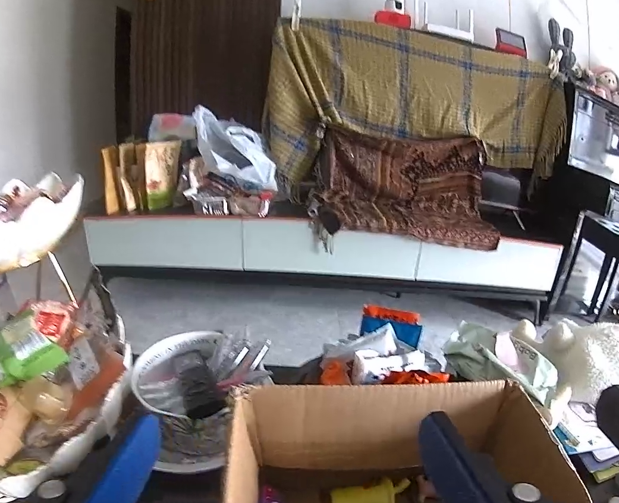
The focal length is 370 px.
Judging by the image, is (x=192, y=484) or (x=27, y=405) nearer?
(x=27, y=405)

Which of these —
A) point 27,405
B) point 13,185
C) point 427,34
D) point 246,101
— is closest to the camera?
point 27,405

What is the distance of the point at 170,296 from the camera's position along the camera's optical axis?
1.463 meters

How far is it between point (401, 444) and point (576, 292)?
84.84 inches

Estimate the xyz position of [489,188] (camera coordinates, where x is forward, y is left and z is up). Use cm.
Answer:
(147.1, -78.6, 30.4)

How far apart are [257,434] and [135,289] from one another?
1463mm

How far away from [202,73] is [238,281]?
937mm

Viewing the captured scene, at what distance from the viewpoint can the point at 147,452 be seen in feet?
0.313

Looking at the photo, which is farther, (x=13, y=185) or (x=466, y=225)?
(x=466, y=225)

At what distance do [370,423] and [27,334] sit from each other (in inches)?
12.92

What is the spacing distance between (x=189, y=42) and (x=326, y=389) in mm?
1633

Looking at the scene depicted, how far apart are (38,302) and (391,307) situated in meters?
1.279

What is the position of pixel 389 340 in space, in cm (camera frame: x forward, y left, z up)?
(37.1, -8.5, -9.2)

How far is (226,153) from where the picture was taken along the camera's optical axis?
133.6cm

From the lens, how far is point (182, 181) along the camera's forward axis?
133.5cm

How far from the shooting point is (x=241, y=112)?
149.1 centimetres

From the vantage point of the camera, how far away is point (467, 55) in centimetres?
124.9

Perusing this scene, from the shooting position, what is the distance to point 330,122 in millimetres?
1345

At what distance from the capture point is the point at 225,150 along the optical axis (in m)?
1.336

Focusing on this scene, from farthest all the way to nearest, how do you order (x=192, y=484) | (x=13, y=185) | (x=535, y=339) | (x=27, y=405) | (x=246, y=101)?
(x=246, y=101), (x=535, y=339), (x=13, y=185), (x=192, y=484), (x=27, y=405)

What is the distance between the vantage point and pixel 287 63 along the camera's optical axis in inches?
49.85

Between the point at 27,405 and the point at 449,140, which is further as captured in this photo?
the point at 449,140

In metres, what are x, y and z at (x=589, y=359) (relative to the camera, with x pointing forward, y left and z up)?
(0.364, -0.372, -0.120)
